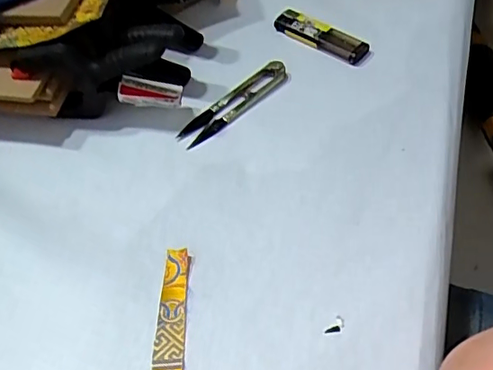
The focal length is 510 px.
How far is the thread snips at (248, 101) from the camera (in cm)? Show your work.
Opposite edges: (180, 139), (283, 62)
Physical size ≈ 9.7 cm
Size in the image = √((283 - 180)² + (139 - 62)²) = 129 px
Depth = focal length × physical size / size in the image = 510 × 9.7 / 129 = 38.3 cm
